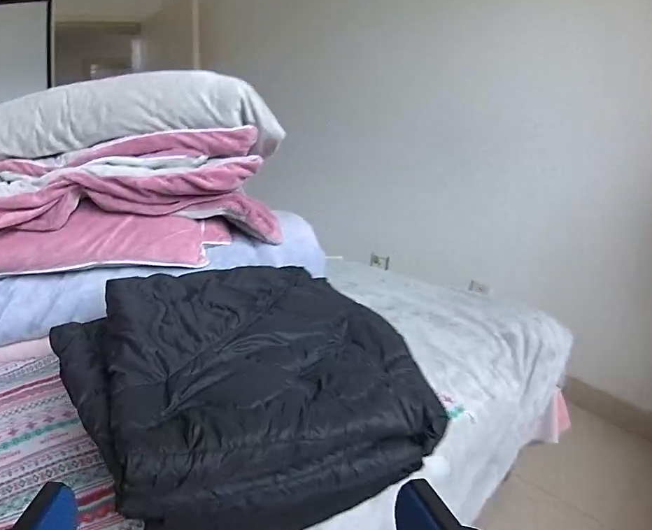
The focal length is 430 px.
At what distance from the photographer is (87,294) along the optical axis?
640mm

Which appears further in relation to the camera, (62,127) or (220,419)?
(62,127)

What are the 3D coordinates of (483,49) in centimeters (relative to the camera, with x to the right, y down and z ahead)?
(60.1, -80.5, 137.3)

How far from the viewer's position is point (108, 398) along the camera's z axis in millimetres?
297

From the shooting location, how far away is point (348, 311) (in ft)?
1.603

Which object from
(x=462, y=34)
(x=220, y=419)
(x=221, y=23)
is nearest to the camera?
(x=220, y=419)

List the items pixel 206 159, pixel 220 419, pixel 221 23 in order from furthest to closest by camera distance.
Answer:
pixel 221 23
pixel 206 159
pixel 220 419

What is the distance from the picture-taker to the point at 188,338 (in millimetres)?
370

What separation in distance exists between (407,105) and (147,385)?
62.03 inches

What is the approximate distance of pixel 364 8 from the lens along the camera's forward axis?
1607 mm

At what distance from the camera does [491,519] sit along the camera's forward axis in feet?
2.796

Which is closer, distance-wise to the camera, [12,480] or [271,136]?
[12,480]

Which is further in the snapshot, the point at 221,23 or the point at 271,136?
the point at 221,23

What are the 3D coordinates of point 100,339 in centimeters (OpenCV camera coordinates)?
(-22.3, 6.8, 38.3)

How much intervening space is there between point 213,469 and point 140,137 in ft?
1.869

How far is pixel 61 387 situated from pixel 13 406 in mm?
86

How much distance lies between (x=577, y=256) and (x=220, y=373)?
1378 millimetres

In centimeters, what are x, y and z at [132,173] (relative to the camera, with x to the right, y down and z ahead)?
(-29.6, -15.8, 63.1)

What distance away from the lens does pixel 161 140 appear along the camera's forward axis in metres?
0.656

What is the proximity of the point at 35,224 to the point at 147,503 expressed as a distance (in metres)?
0.553

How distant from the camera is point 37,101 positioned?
22.52 inches

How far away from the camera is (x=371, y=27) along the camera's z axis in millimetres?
1618

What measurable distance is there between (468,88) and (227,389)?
1.495m
